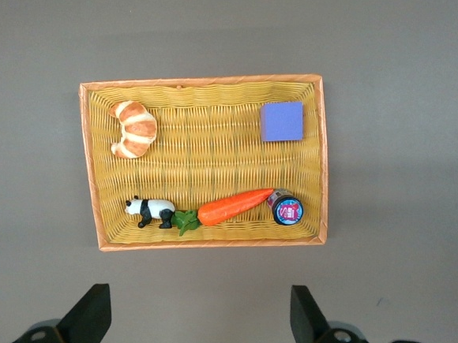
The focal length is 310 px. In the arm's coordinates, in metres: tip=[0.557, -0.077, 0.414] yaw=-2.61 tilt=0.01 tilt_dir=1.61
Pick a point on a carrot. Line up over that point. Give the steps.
Carrot: pixel (221, 210)
Spot straight below the gripper: (215, 199)
Offset right in the picture ~ 0.010 m
Offset up in the picture ~ -0.016 m
Picture right, in the arm's axes = (cos(yaw), sin(yaw)) = (cos(-2.61), sin(-2.61)) = (-0.862, -0.507)
Picture up, in the arm's axes = (-sin(yaw), cos(yaw)) = (0.507, -0.862)
Move = offset right * picture right + offset up * picture up = 0.010 * (-0.862, -0.507) + (-0.016) * (0.507, -0.862) = (-0.017, 0.009) m
Target = tip + move = (0.557, -0.077) + (-0.017, 0.009) = (0.540, -0.068) m
Length of the move = sqrt((-0.017)**2 + 0.009**2) = 0.019 m
Lined up to begin with (within 0.02 m)? 0.019 < 0.02, so yes
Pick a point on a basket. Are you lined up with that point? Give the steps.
Basket: pixel (207, 156)
Spot straight below the gripper: (215, 199)
Offset right in the picture ~ -0.015 m
Offset up in the picture ~ 0.079 m
Picture right, in the arm's axes = (cos(yaw), sin(yaw)) = (cos(-2.61), sin(-2.61)) = (-0.862, -0.507)
Picture up, in the arm's axes = (-sin(yaw), cos(yaw)) = (0.507, -0.862)
Move = offset right * picture right + offset up * picture up = -0.015 * (-0.862, -0.507) + 0.079 * (0.507, -0.862) = (0.053, -0.060) m
Target = tip + move = (0.557, -0.077) + (0.053, -0.060) = (0.610, -0.137) m
Length of the move = sqrt(0.053**2 + (-0.060)**2) = 0.080 m
Lined up (within 0.02 m)? 0.080 >= 0.02, so no
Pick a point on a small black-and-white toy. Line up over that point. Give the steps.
Small black-and-white toy: pixel (151, 208)
Spot straight below the gripper: (215, 199)
Offset right in the picture ~ -0.116 m
Offset up in the picture ~ -0.012 m
Picture right, in the arm's axes = (cos(yaw), sin(yaw)) = (cos(-2.61), sin(-2.61)) = (-0.862, -0.507)
Picture up, in the arm's axes = (-sin(yaw), cos(yaw)) = (0.507, -0.862)
Move = offset right * picture right + offset up * picture up = -0.116 * (-0.862, -0.507) + (-0.012) * (0.507, -0.862) = (0.094, 0.069) m
Target = tip + move = (0.557, -0.077) + (0.094, 0.069) = (0.651, -0.008) m
Length of the move = sqrt(0.094**2 + 0.069**2) = 0.117 m
Lined up to begin with (within 0.02 m)? 0.117 >= 0.02, so no
